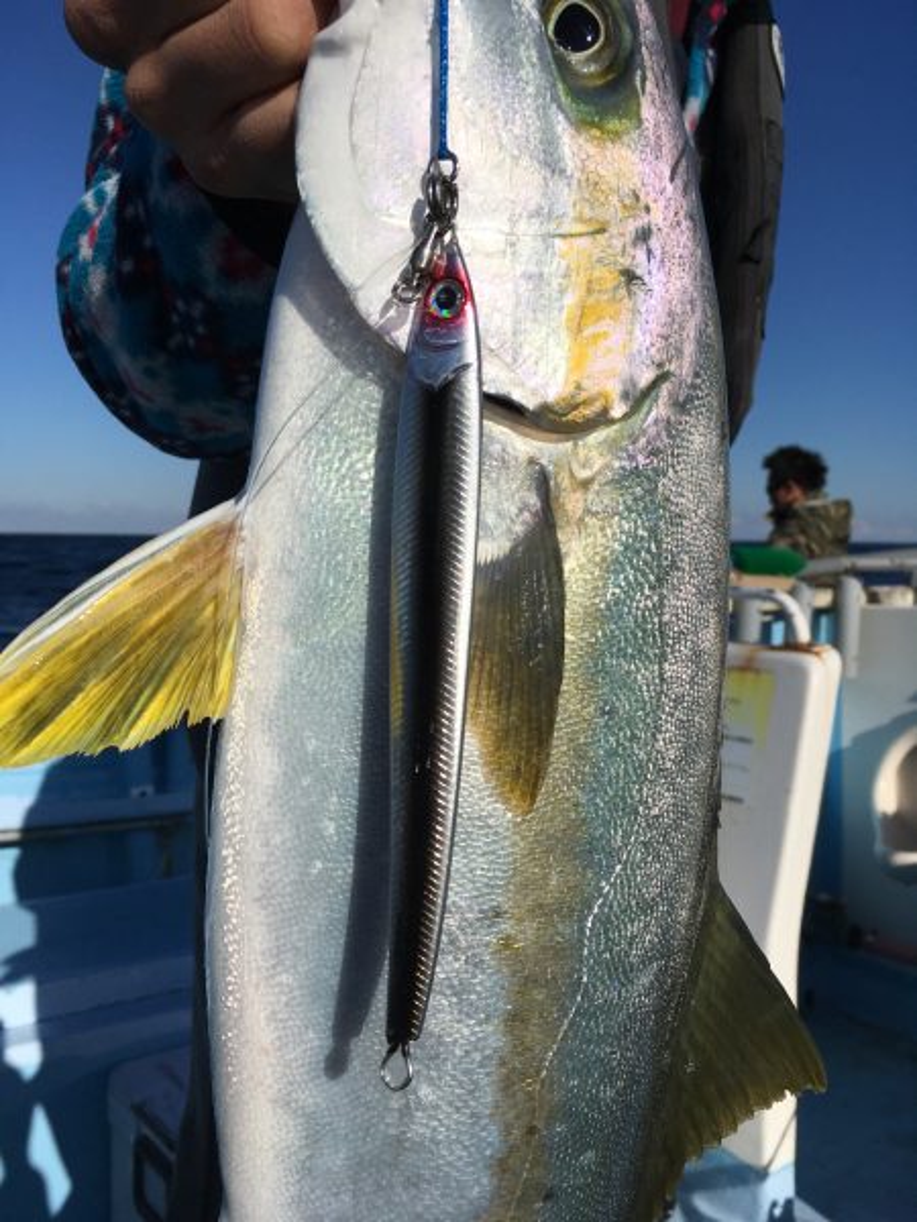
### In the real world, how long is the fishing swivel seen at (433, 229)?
Probably 3.8 centimeters.

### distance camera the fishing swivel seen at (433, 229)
The depth is 39.6 centimeters.

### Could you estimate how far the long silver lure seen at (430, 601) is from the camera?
Depth: 38.3 centimeters.

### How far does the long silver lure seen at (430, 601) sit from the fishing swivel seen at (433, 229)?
9.2 centimeters

